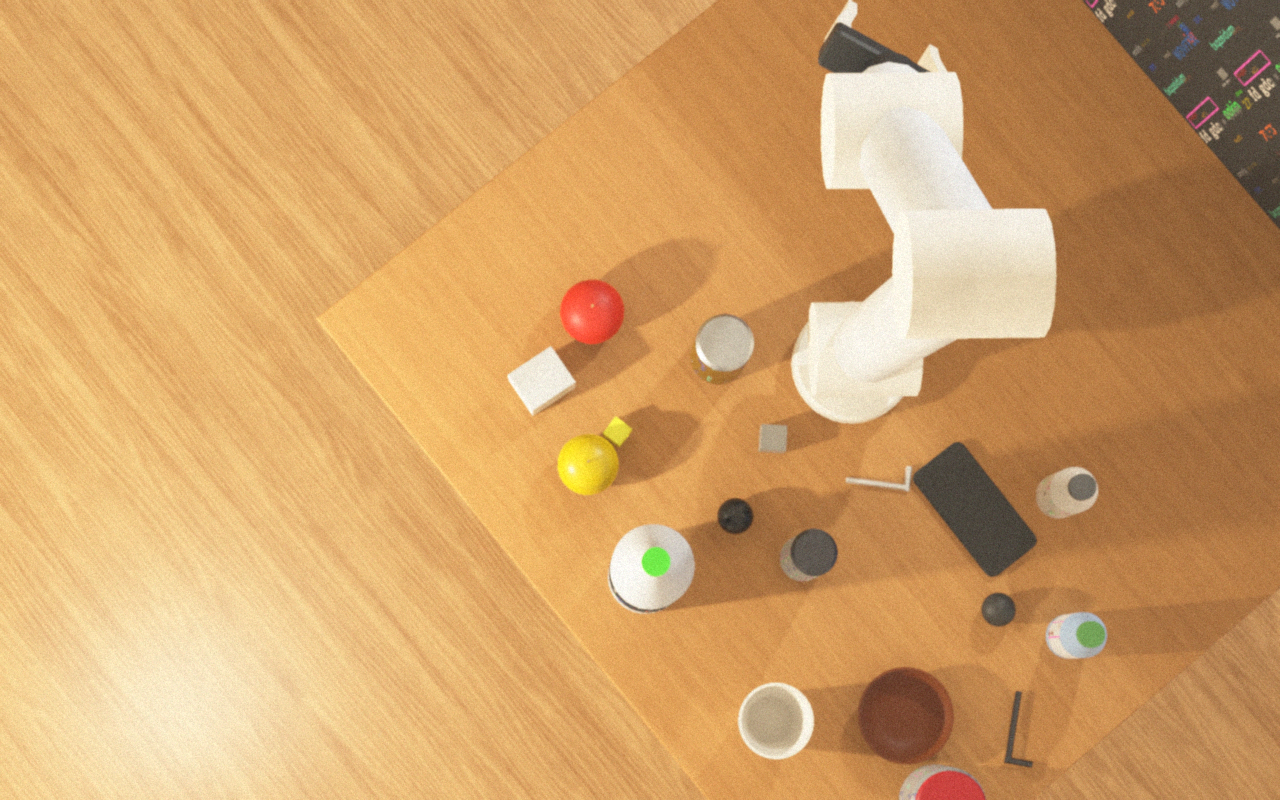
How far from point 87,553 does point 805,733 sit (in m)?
1.388

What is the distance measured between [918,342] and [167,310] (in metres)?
1.747

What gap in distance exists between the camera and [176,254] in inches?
136.76

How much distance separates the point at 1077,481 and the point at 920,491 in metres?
0.204

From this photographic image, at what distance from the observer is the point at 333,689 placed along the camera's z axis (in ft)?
11.143

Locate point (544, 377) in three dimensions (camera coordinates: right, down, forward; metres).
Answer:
(-0.110, -0.026, 2.559)

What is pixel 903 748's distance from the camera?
2.560 metres

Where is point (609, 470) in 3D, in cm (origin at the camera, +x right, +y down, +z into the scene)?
(-3.5, 8.1, 254.3)

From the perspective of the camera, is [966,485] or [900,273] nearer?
[900,273]

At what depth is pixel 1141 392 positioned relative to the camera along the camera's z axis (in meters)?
2.631

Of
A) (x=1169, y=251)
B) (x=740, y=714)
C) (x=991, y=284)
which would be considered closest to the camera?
(x=991, y=284)

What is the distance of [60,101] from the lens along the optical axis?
137.74 inches

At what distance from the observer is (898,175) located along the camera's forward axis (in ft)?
6.304

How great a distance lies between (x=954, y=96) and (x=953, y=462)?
69.5 cm

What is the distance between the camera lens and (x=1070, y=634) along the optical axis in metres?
2.494

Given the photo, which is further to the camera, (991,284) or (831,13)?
(831,13)

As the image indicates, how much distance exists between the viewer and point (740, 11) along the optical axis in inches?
105.29
